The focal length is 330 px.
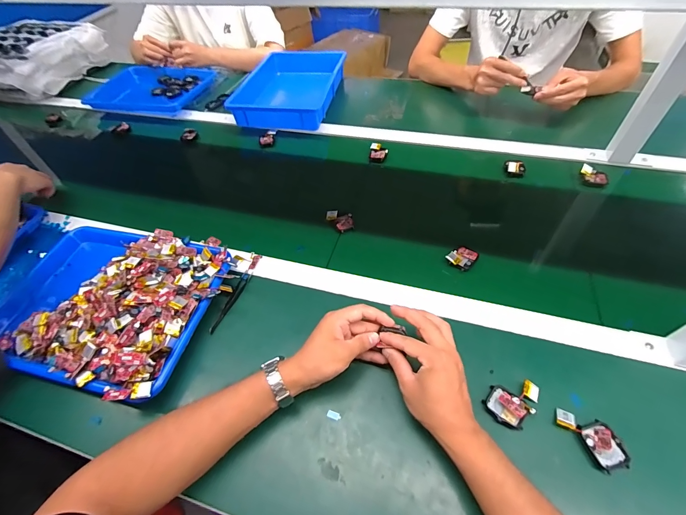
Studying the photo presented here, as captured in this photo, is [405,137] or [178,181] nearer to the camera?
[405,137]

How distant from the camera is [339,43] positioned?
2.164m

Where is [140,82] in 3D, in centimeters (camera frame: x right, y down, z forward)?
(-64.9, -56.3, 105.7)

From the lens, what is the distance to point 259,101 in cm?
94.5

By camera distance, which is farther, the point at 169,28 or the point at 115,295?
the point at 169,28

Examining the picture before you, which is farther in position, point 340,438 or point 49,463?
point 49,463

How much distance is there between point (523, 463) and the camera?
1.181 feet

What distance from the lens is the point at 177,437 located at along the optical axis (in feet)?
1.130

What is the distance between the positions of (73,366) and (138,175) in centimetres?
161.4

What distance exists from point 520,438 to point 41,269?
75.7 cm

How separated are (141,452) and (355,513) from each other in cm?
23.0

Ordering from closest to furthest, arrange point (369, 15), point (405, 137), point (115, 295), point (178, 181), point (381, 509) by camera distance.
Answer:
point (381, 509) < point (115, 295) < point (405, 137) < point (178, 181) < point (369, 15)

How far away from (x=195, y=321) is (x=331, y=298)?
20.0 centimetres

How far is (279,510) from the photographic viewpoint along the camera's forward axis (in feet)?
1.168

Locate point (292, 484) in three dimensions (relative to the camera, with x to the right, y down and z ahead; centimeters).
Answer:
(-5.6, 25.5, 36.9)

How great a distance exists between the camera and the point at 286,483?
0.370 metres

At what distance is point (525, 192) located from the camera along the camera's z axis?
1.057 meters

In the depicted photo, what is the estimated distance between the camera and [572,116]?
2.748ft

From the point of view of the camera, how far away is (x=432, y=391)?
340 millimetres

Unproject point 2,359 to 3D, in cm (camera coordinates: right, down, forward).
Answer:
(-44.0, 13.2, 42.5)

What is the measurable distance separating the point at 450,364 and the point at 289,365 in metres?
0.181

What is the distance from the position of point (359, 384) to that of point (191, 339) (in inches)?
9.70

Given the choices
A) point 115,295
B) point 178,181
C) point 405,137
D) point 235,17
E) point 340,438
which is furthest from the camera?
point 178,181
